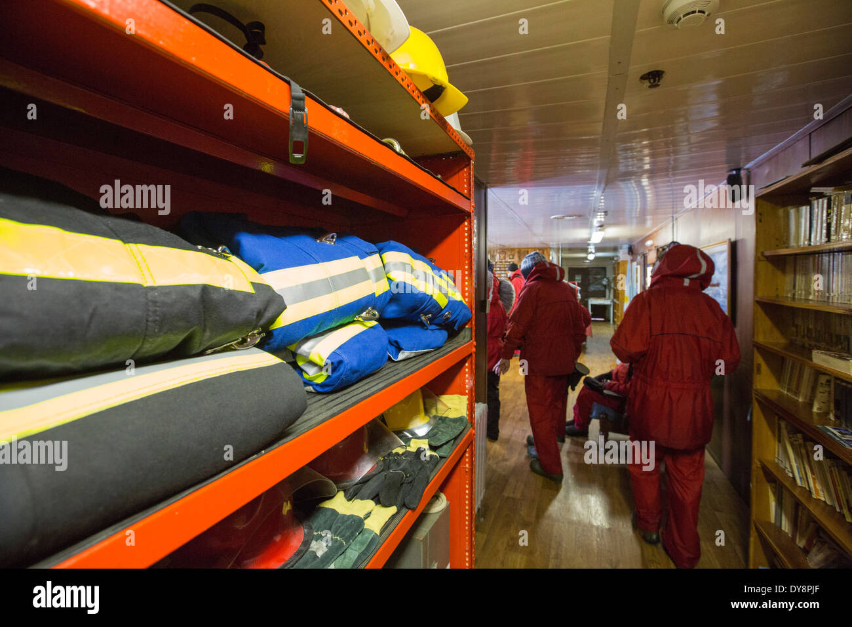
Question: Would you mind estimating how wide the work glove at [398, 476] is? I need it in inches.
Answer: It's about 6 inches across.

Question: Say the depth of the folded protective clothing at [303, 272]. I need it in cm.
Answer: Depth: 78 centimetres.

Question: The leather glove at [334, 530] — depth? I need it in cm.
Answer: The leather glove at [334, 530] sits about 86 centimetres away.

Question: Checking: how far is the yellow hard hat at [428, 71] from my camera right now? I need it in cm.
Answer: Estimated at 103 centimetres.

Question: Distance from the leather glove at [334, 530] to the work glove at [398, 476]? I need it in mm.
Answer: Somewhere around 200 millimetres.

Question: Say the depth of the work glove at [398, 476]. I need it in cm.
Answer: Somewhere near 102 centimetres.

